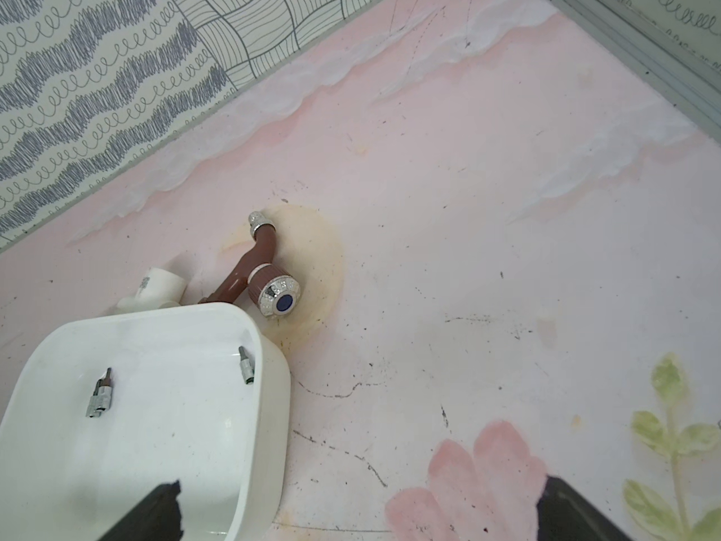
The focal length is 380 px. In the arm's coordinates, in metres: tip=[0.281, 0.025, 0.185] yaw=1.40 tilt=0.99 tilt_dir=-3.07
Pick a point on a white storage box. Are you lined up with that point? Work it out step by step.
White storage box: at (122, 451)
Going straight down, the gripper lands at: (451, 499)
Offset right in the picture: about -0.282 m
Offset up in the picture: about 0.033 m
Picture right, in the arm's axes = (cos(yaw), sin(yaw)) = (cos(1.40), sin(1.40)) = (0.170, 0.985)
Picture up, in the arm's axes = (-sin(yaw), cos(yaw)) = (-0.985, 0.170)
Move = offset right * picture right + offset up * picture up = -0.282 * (0.170, 0.985) + 0.033 * (-0.985, 0.170) = (-0.080, -0.272) m
New position = tip + move = (0.281, 0.025) + (-0.080, -0.272) = (0.201, -0.247) m
Length of the move = sqrt((-0.080)^2 + (-0.272)^2) = 0.284 m
Lined up (within 0.02 m)? 0.284 >= 0.02, so no
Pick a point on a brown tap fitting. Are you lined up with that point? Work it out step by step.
Brown tap fitting: at (265, 271)
Going straight down, the gripper lands at: (451, 499)
Offset right in the picture: about -0.130 m
Offset up in the picture: about 0.155 m
Picture right, in the arm's axes = (cos(yaw), sin(yaw)) = (cos(1.40), sin(1.40)) = (0.170, 0.985)
Picture up, in the arm's axes = (-sin(yaw), cos(yaw)) = (-0.985, 0.170)
Move = offset right * picture right + offset up * picture up = -0.130 * (0.170, 0.985) + 0.155 * (-0.985, 0.170) = (-0.175, -0.102) m
New position = tip + move = (0.281, 0.025) + (-0.175, -0.102) = (0.106, -0.077) m
Length of the move = sqrt((-0.175)^2 + (-0.102)^2) = 0.203 m
Lined up (within 0.02 m)? 0.203 >= 0.02, so no
